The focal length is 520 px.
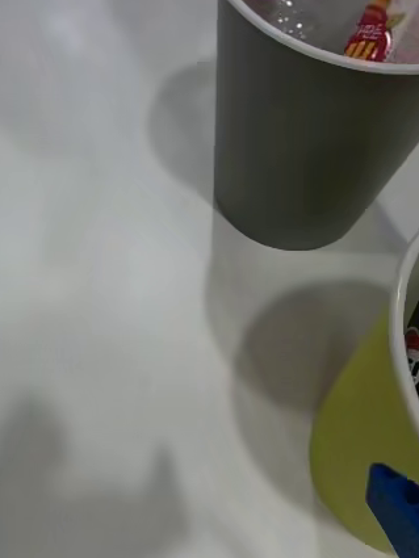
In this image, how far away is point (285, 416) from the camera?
43.4 centimetres

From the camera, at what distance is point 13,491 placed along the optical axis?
14.83 inches

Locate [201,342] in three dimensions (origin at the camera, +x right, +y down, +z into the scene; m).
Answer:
(-0.007, 0.057, 0.460)

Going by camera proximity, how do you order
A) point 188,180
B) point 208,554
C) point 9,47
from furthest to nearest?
point 9,47 → point 188,180 → point 208,554

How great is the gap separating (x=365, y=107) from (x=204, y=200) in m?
0.223

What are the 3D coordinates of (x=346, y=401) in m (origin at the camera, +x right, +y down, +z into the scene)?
(0.085, 0.077, 0.324)

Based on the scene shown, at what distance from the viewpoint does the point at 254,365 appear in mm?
454

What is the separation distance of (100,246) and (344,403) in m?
0.280

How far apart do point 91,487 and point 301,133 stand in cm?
30.7

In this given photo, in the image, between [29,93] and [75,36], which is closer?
[29,93]

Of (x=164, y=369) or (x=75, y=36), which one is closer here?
(x=164, y=369)

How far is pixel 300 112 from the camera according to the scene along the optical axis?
1.192 ft

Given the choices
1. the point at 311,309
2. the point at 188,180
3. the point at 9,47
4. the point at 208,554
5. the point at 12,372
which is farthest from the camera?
the point at 9,47

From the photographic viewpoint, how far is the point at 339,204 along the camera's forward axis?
454mm

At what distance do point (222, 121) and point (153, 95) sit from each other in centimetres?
20.0

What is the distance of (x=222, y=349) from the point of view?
1.505 ft

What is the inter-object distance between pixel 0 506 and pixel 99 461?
0.082m

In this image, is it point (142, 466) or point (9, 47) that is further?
point (9, 47)

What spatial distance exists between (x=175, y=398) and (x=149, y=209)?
19.8cm

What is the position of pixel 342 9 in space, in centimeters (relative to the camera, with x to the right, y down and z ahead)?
(11.0, -22.5, 46.8)

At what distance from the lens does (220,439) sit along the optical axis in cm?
41.8

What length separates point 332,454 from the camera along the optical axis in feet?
1.173

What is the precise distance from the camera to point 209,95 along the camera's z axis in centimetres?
61.5
